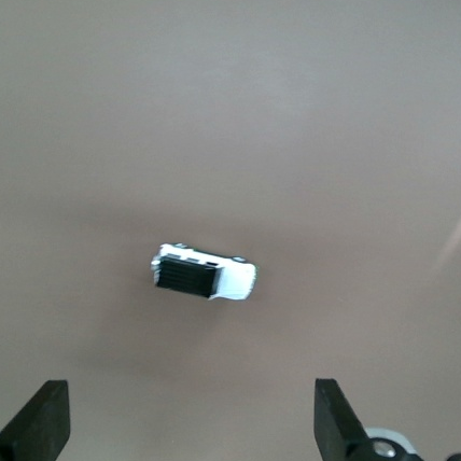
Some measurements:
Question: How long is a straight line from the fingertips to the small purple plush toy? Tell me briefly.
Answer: This photo doesn't show any small purple plush toy.

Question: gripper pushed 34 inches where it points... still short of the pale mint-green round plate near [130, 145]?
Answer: I can't answer that: there isn't a pale mint-green round plate in the photo.

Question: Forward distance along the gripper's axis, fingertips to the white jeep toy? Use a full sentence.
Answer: For the fingertips to be even with the white jeep toy, the arm must advance 14.0 inches.

